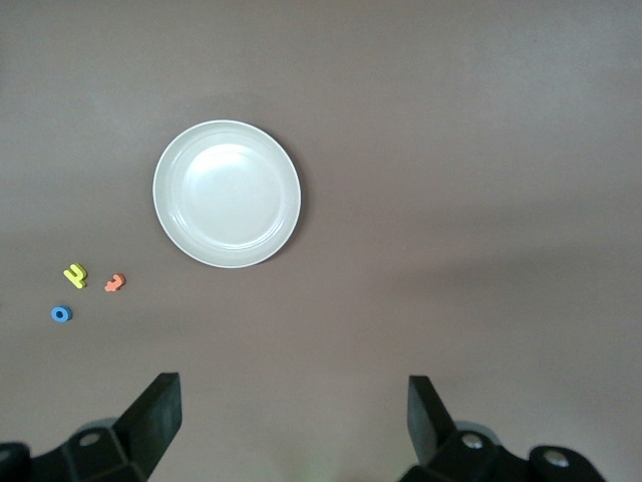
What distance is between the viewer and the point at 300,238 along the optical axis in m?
0.56

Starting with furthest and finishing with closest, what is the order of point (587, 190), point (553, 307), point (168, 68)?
point (553, 307)
point (587, 190)
point (168, 68)

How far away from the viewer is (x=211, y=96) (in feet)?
1.68

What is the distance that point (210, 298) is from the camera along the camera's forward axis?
22.92 inches

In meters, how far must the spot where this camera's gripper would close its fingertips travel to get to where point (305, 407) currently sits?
0.50

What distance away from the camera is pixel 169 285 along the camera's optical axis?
0.58 metres

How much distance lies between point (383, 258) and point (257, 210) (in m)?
0.19

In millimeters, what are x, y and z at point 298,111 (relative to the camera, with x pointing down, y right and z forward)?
(-174, -33, 516)

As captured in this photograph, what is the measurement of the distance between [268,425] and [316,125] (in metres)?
0.48

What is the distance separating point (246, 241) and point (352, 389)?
28.8 cm

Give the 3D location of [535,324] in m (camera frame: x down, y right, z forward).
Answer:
(0.125, 0.322, 0.586)

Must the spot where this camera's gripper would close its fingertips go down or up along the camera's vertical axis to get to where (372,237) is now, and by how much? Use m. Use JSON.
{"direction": "up", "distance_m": 0.067}

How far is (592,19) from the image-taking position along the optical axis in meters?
0.49

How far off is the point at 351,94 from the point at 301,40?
0.09m

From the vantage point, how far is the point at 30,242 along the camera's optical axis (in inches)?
22.14

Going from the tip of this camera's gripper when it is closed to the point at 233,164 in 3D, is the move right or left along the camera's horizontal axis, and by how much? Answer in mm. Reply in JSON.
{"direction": "left", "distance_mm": 112}

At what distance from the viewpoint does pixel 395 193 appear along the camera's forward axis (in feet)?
1.78

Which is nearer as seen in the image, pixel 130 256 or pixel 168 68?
pixel 168 68

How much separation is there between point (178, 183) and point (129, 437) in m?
0.47

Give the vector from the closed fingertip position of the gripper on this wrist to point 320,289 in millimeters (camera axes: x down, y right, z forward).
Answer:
(10, 6, 413)

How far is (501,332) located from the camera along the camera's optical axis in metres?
0.59

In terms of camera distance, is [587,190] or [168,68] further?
[587,190]

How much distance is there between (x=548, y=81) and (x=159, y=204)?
54.1 cm

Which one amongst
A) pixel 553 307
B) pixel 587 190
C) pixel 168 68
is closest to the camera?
pixel 168 68

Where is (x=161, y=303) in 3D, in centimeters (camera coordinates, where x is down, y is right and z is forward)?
(9.2, -24.6, 58.5)

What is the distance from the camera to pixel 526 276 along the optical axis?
56.9 centimetres

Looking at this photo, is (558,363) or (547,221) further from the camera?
(558,363)
